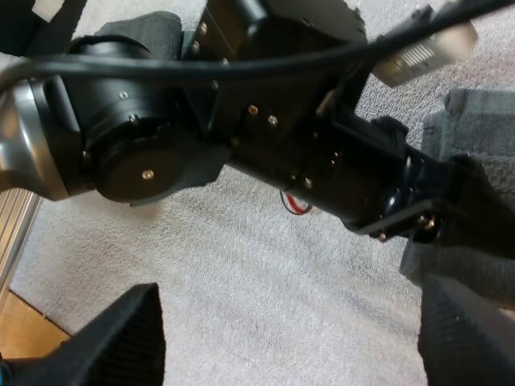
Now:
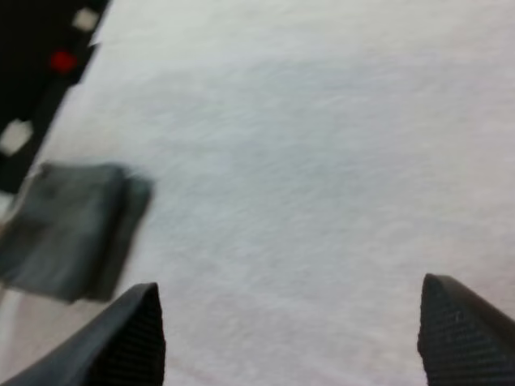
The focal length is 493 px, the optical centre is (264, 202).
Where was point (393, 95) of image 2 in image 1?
out of view
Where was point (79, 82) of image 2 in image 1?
out of view
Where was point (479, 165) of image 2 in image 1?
out of view
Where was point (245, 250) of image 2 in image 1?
hidden
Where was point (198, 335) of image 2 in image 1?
[265, 206]
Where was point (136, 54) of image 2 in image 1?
out of view
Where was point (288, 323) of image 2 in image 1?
hidden
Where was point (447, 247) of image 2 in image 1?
out of view
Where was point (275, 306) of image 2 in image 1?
hidden
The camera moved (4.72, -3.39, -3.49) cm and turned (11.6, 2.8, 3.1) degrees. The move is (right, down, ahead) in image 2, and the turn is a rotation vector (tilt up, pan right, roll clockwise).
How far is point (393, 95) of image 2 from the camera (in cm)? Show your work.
Match in image 1: out of view, so can't triangulate
Depth ≈ 48.7 cm
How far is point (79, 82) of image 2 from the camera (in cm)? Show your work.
Match in image 1: out of view, so can't triangulate
Depth ≈ 76.0 cm
